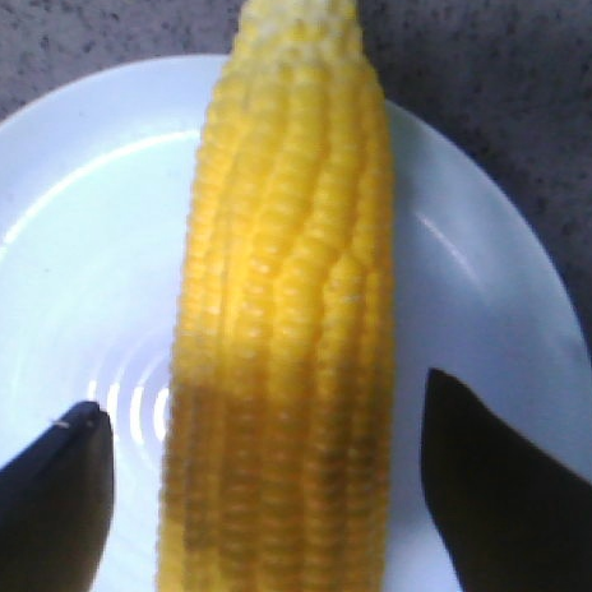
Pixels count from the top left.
In a list sorted by decreasing x-coordinate, would an object exactly at the image centre come after or before the plate seen at (26,305)? before
Does the plate seen at (26,305) come after or before the image centre in a left-to-right scan? before
